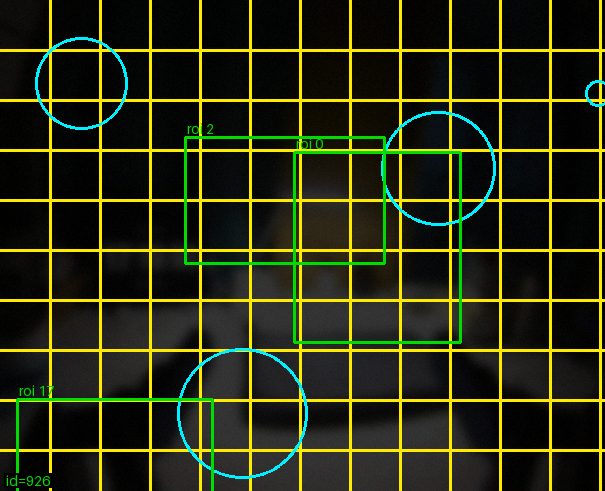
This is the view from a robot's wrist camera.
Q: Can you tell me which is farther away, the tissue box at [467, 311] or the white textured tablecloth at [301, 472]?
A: The tissue box
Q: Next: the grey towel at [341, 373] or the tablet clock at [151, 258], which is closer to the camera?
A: The grey towel
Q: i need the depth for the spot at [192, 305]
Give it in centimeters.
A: ~55.1cm
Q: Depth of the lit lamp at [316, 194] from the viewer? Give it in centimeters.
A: ~43.8cm
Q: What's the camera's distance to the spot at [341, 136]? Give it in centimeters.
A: ~58.8cm
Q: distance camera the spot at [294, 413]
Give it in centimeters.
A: ~32.1cm
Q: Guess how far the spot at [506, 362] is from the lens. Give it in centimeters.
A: ~44.3cm
